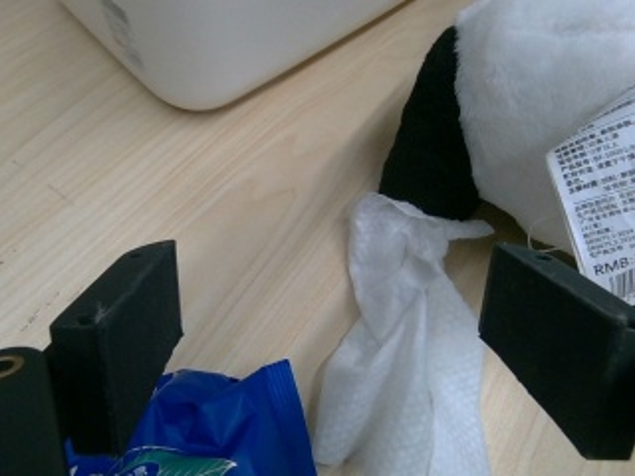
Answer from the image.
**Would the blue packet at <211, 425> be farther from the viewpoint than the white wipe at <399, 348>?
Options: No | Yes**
No

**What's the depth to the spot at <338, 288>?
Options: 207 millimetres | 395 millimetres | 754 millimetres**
207 millimetres

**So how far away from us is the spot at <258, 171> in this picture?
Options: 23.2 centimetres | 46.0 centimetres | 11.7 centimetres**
23.2 centimetres

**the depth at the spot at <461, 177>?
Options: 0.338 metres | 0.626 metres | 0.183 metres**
0.183 metres

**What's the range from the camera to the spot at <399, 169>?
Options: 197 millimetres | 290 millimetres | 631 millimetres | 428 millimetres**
197 millimetres

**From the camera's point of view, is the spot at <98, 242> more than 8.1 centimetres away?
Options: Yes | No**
Yes

